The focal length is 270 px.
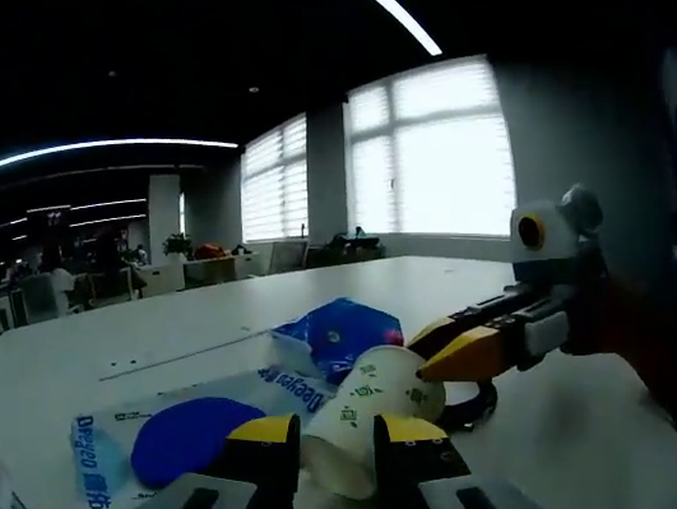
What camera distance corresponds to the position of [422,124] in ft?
7.82

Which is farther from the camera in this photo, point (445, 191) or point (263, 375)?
point (445, 191)

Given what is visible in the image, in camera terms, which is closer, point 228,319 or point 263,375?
point 263,375

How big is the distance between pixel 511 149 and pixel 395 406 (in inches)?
93.62

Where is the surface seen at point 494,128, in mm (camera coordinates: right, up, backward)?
(1333, 1154, -1898)

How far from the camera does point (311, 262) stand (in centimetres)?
280.5

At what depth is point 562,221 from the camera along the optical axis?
14.9 centimetres

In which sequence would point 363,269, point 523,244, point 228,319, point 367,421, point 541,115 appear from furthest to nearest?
point 541,115 > point 363,269 > point 228,319 > point 523,244 > point 367,421

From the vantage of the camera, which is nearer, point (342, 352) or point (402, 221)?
point (342, 352)

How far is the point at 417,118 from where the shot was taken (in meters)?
2.42

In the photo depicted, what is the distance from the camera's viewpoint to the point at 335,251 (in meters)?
2.60

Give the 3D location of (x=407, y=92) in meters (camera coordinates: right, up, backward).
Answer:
(0.710, 1.758, -2.455)

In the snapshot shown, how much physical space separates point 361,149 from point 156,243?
4166 mm

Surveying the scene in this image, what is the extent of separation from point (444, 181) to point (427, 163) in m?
0.25

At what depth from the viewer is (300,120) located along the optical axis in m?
3.52

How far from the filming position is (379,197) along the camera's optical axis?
279.7 cm

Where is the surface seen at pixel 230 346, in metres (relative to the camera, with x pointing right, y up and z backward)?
(-0.158, -0.129, -0.352)

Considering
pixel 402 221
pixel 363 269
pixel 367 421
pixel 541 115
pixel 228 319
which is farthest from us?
pixel 402 221

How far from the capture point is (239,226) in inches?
179.30

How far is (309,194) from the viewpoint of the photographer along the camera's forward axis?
3.39 metres

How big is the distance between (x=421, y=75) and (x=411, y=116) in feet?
1.71

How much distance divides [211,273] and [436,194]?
2.60m

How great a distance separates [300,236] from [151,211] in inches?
130.46
